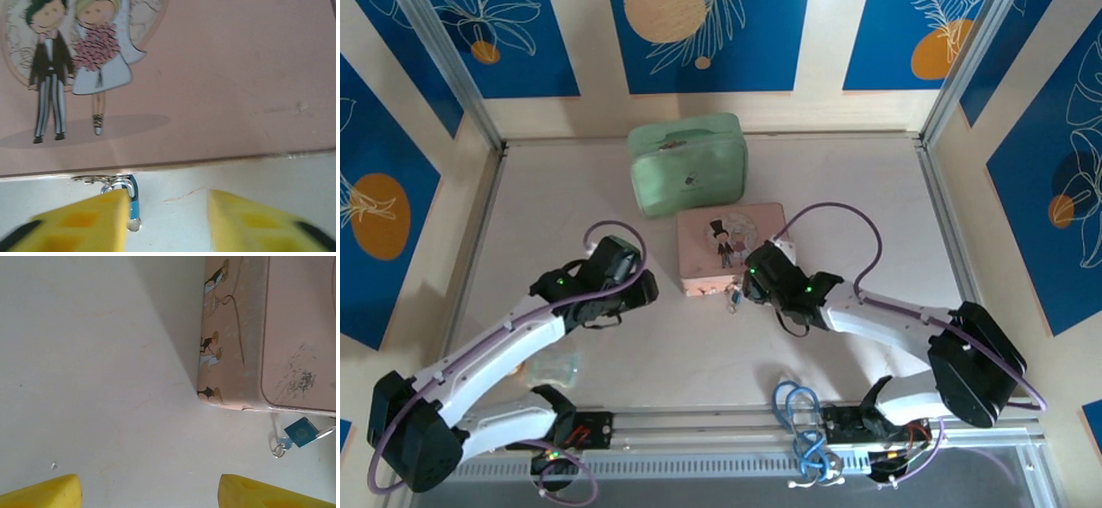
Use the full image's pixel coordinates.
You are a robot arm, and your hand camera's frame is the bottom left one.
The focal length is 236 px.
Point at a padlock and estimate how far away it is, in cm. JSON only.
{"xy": [301, 432], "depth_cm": 24.5}
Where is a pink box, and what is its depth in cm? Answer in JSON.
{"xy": [288, 327], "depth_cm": 15.4}
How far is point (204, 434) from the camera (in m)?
0.234
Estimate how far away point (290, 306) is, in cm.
15.5
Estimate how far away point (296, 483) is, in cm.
26.9
